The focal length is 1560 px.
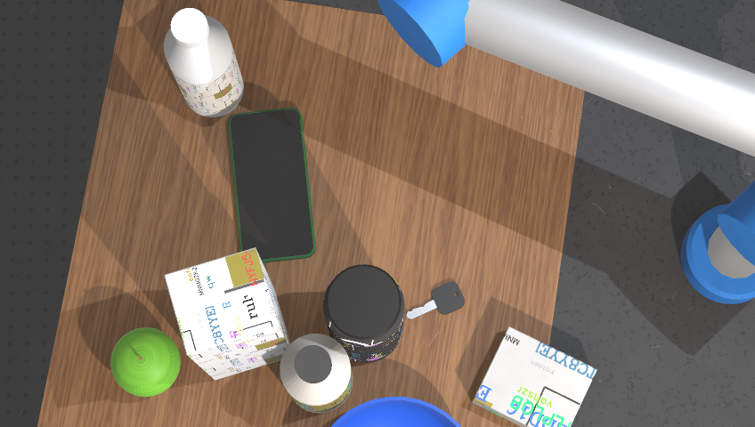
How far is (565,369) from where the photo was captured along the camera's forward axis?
135.8 centimetres

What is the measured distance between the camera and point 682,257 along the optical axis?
55.04 inches

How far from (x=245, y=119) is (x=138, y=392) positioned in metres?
0.269

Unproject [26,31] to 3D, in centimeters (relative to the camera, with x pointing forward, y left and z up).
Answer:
(220.8, 49.8, 25.8)

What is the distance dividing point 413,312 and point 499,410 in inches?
4.69

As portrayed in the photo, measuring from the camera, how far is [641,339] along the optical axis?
139.5cm

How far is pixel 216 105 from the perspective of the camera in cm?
140.2

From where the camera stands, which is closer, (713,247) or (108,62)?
(713,247)

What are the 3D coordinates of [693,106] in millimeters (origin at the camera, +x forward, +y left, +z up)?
(1012, -205, 70)

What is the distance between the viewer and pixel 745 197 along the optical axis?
120.7cm

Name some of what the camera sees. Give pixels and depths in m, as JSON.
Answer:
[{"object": "phone", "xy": [271, 184], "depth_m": 1.417}, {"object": "bottle", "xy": [316, 373], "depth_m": 1.254}]

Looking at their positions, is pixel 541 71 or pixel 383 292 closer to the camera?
pixel 541 71

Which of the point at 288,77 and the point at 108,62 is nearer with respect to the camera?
the point at 288,77

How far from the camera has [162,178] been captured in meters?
1.427

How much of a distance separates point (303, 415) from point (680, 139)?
0.428 m

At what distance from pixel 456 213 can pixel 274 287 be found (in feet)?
0.585

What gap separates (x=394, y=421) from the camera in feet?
4.486

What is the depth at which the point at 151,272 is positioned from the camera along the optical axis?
1.409 meters
